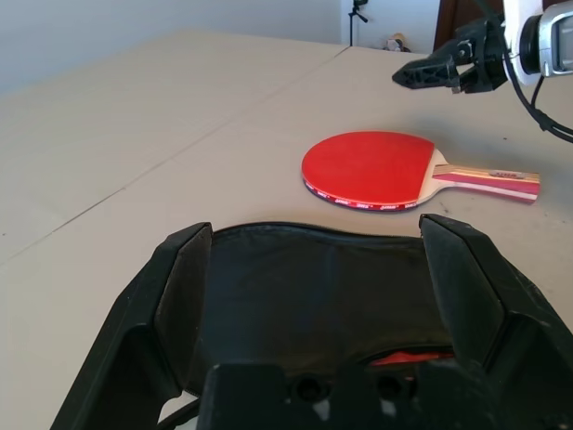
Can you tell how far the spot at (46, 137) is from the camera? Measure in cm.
58.2 centimetres

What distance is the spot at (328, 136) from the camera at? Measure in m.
0.502 metres

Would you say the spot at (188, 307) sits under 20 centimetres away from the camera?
yes

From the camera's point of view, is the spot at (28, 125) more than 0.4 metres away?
yes

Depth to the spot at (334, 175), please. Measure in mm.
416 millimetres

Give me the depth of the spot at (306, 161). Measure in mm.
444 millimetres

